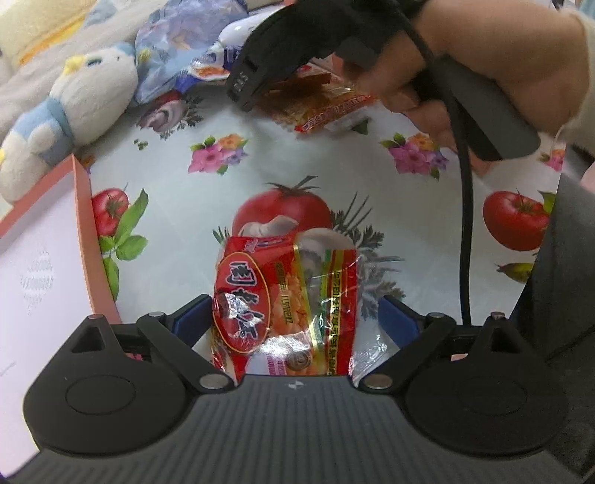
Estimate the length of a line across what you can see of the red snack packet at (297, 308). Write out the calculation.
Physical size ≈ 7.2 cm
Edges: (213, 308), (356, 308)
Size in pixels = 356 − 213 = 143 px
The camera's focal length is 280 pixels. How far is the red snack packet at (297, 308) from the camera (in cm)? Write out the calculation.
Distance from the camera = focal length × physical size / size in pixels = 280 × 7.2 / 143 = 14.1 cm
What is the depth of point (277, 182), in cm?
20.5
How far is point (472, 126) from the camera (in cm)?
11.7
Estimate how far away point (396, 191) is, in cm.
19.6
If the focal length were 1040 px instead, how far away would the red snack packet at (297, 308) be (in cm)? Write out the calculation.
Distance from the camera = focal length × physical size / size in pixels = 1040 × 7.2 / 143 = 52.4 cm
